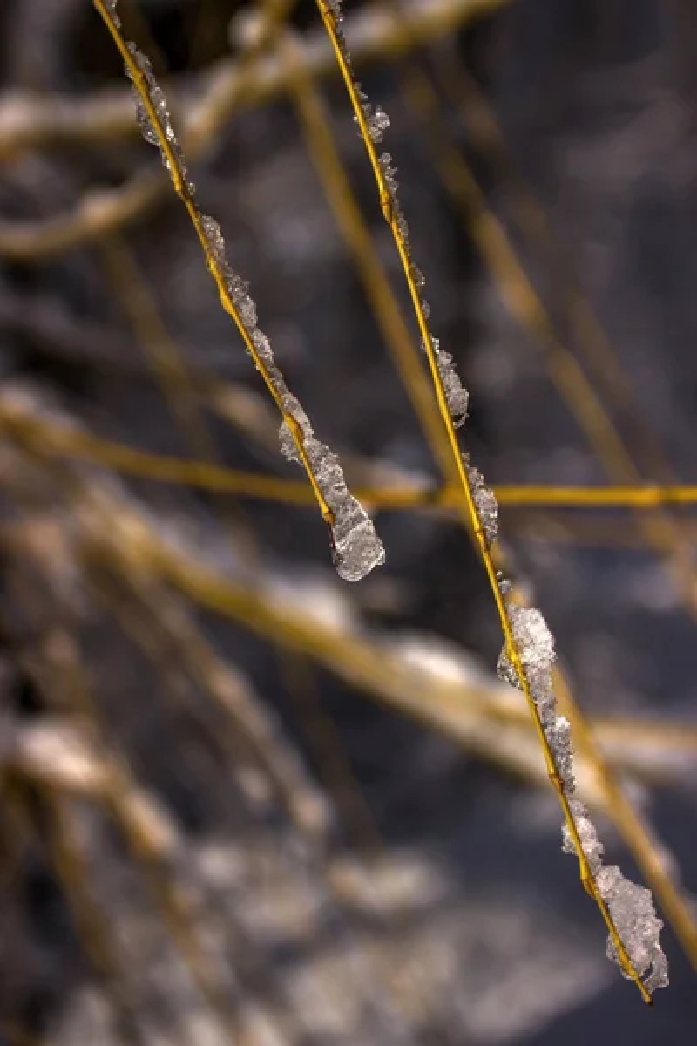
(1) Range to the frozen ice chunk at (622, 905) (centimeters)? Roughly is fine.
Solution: 33
